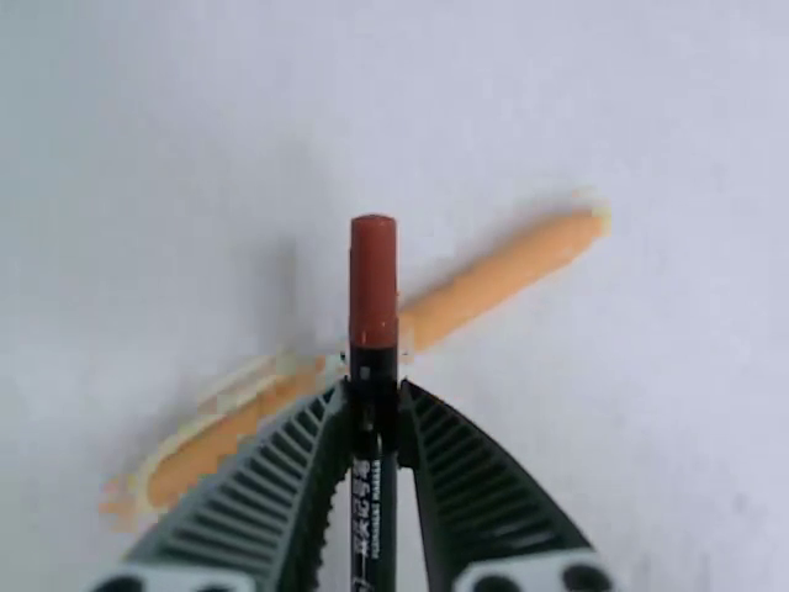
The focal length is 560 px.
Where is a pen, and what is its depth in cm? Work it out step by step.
Position in the image: (374, 276)
Edges: (349, 403), (397, 403)
Size in pixels = 397 − 349 = 48 px
True size ≈ 1.0 cm
Depth = focal length × true size ÷ size in pixels = 560 × 1.0 ÷ 48 = 11.7 cm
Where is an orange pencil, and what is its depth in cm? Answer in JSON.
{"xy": [493, 281], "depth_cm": 15.1}
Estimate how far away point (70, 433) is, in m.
0.15
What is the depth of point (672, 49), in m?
0.15
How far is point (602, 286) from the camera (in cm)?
15.3
